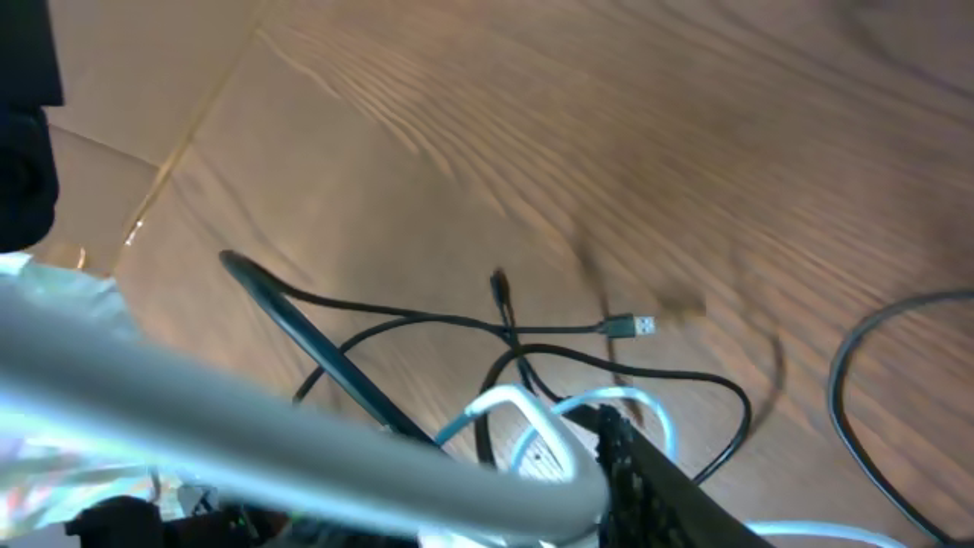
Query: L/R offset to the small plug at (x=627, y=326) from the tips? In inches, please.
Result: 4.0 inches right
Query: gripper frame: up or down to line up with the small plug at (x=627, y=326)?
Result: down
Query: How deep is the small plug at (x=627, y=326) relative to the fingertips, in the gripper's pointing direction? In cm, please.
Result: 23.4 centimetres
